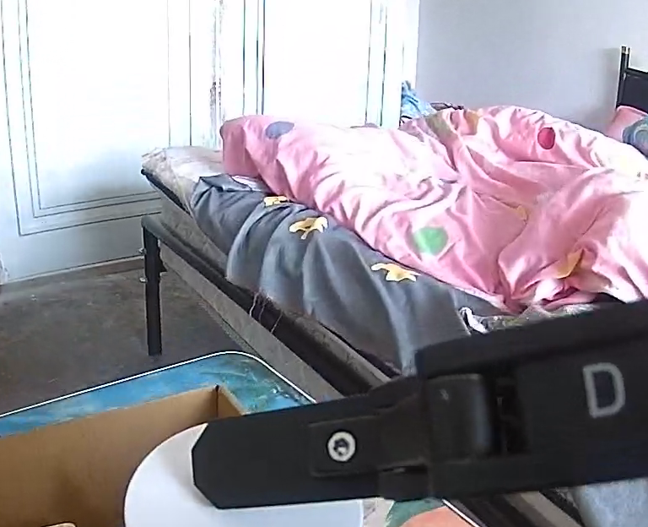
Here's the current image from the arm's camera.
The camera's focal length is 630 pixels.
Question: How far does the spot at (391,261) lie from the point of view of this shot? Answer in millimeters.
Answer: About 897 millimeters from the camera.

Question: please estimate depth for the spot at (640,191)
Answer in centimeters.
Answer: That's 77.1 centimeters.

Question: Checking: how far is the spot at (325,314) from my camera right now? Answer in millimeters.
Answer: About 804 millimeters from the camera.

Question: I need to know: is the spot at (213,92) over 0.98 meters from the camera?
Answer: Yes

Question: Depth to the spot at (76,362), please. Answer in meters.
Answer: I'd say 1.591 meters.

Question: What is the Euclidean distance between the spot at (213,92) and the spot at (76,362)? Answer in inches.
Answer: Around 43.8 inches.

